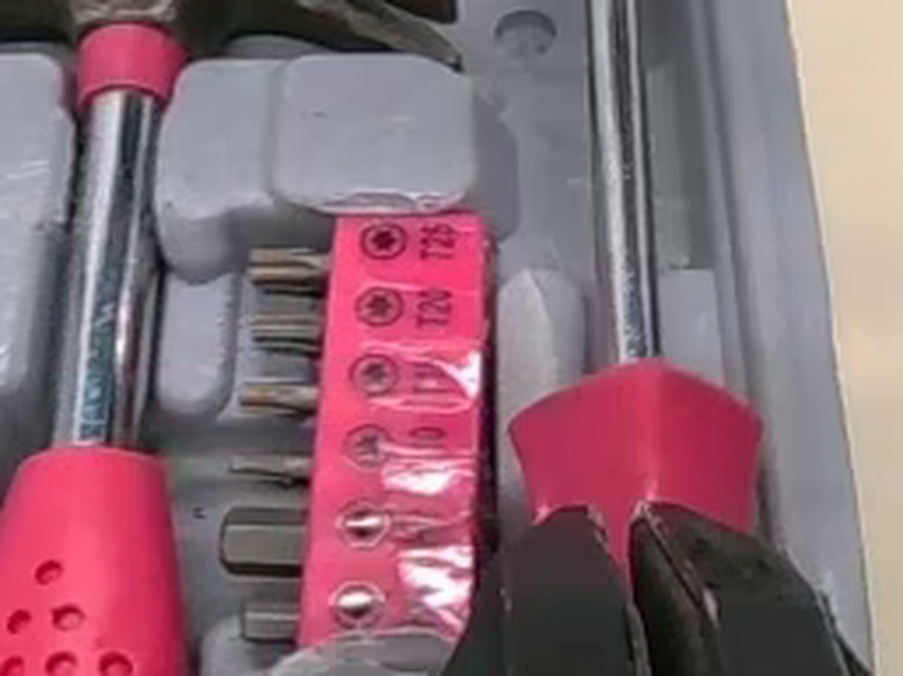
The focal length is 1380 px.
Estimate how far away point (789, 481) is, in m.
0.13
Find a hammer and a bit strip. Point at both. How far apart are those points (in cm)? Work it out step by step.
Hammer: at (82, 625), depth ≈ 12.2 cm
Bit strip: at (376, 446), depth ≈ 13.2 cm
Difference across the image ≈ 3.0 cm
Depth difference = 13.2 - 12.2 = 1.0 cm
Total distance = √(difference across the image² + depth difference²) = √(3.0² + 1.0²) = 3.2 cm
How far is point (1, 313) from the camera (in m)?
0.14
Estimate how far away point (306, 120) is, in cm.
14.7
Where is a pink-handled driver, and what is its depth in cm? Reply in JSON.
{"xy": [603, 26], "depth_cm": 14.0}
